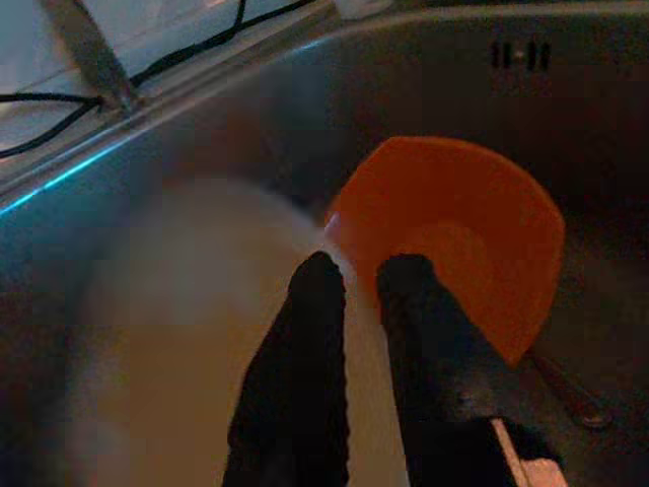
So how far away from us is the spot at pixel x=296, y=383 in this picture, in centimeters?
That's 6.2 cm.

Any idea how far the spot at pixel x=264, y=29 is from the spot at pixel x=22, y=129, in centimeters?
approx 22.9 cm

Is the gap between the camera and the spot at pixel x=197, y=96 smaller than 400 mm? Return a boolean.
True

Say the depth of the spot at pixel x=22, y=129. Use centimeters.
About 32.0 cm.

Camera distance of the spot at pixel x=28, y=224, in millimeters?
Approximately 279 mm.

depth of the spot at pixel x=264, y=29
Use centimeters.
Around 39.9 cm.

